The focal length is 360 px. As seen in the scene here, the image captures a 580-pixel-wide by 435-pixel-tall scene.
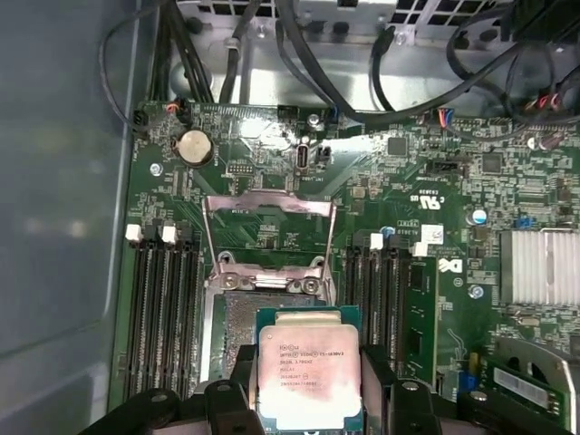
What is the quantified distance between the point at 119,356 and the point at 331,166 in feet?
0.56

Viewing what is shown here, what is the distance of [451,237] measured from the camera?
0.707 ft

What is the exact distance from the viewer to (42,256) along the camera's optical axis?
15.1 cm

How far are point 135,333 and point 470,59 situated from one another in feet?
0.91

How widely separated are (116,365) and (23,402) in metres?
0.06

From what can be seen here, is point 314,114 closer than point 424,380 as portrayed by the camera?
No

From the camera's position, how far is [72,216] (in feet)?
0.56

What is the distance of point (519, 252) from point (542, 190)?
1.75 inches

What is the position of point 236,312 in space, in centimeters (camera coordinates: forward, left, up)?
(20.8, 2.9, -5.2)

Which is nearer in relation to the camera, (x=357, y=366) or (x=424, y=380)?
(x=357, y=366)

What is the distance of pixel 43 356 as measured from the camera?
0.507 ft

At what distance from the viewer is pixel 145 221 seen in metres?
0.22

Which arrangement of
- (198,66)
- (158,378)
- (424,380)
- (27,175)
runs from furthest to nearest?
(198,66), (158,378), (424,380), (27,175)

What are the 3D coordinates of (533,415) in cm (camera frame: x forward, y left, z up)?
(9.7, -6.7, -5.3)

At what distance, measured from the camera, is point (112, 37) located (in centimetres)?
19.6

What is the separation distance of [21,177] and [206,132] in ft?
0.35

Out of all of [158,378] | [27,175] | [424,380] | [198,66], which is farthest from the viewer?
[198,66]

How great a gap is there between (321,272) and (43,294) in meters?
0.14

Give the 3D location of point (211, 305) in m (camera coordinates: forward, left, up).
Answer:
(0.211, 0.045, -0.049)

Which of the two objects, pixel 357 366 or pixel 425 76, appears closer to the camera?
pixel 357 366

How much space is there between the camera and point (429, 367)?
179 millimetres

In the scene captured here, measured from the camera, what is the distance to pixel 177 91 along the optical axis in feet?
0.80

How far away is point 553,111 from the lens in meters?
0.22
